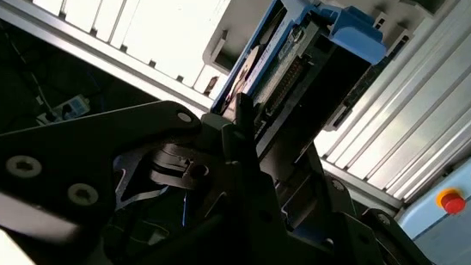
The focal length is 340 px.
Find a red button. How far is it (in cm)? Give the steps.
Position in the image: (453, 202)
Edges: (445, 195), (461, 211)
Apparent size = √((461 - 445)² + (211 - 195)²) = 23 px
Actual size ≈ 3.1 cm
Depth = focal length × actual size / apparent size = 340 × 3.1 / 23 = 45.8 cm
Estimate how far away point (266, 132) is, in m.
0.14
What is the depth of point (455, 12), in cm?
40.2
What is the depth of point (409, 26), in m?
0.40
